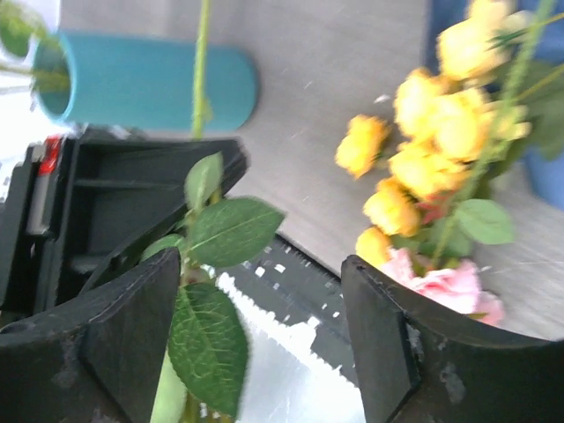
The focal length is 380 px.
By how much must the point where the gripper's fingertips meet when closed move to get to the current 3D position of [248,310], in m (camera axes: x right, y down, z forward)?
(-0.038, 0.122, 0.384)

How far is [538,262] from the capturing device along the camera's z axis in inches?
13.00

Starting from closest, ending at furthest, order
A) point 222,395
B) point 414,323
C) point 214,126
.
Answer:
point 414,323, point 222,395, point 214,126

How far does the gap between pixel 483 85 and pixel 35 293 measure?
12.74 inches

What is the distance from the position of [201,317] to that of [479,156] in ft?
0.786

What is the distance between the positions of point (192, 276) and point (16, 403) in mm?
104

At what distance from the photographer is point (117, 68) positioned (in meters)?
0.308

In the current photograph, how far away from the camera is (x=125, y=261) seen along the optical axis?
171 millimetres

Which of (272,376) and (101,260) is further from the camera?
(272,376)

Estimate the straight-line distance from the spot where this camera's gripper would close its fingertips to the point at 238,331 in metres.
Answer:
0.035

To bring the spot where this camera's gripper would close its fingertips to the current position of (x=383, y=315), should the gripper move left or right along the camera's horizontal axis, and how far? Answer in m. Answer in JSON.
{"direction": "right", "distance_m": 0.034}

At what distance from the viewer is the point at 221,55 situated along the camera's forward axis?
0.409 metres

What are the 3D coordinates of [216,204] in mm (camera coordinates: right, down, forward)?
(-29, -3, 168)

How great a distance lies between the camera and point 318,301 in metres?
0.466

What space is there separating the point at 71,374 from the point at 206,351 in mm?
94

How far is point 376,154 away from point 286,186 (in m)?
0.125

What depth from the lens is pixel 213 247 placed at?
160 mm

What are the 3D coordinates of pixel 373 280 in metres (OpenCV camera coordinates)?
(0.025, 0.019, 0.108)

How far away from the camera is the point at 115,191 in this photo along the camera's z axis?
0.186 m

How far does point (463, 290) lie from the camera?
0.967 ft

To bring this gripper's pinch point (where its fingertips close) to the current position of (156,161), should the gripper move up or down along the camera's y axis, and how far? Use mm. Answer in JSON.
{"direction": "up", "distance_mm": 43}

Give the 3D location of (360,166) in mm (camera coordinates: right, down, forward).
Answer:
(74, -43, 365)

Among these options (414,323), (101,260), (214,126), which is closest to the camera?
(414,323)

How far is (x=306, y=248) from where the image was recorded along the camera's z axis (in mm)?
460

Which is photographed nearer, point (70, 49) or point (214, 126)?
point (70, 49)

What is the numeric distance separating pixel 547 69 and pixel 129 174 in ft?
0.956

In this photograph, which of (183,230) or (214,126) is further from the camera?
(214,126)
